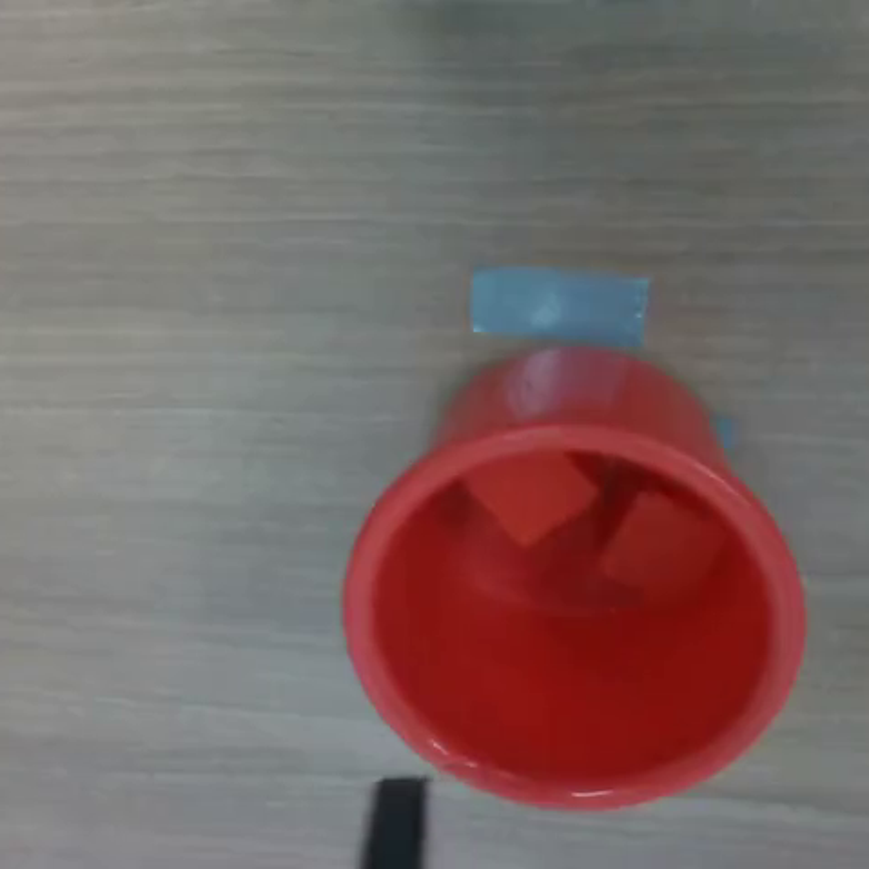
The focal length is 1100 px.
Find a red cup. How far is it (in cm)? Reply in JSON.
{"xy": [576, 605], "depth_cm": 30.5}
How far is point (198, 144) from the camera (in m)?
0.27
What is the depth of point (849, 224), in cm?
26.3
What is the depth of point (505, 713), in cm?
26.6
